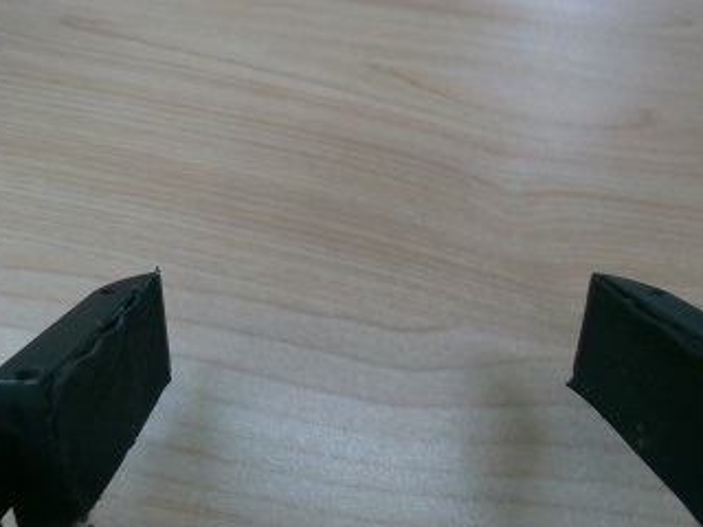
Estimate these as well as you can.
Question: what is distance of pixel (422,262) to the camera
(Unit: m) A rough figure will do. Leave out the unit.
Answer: 0.13

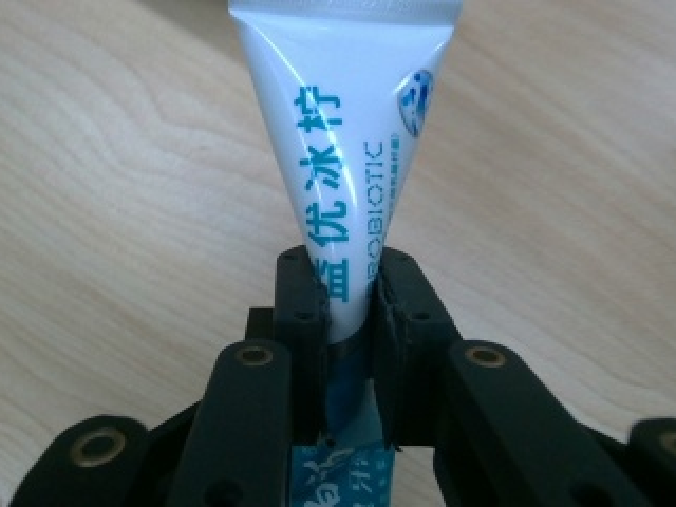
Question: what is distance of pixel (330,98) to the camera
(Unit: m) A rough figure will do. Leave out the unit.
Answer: 0.07

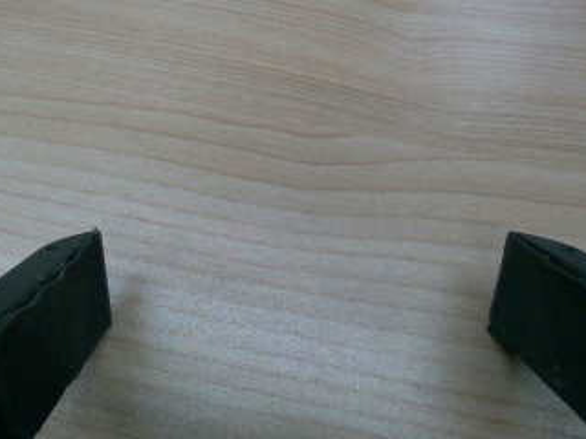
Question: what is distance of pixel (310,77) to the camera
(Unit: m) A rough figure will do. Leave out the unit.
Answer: 0.13

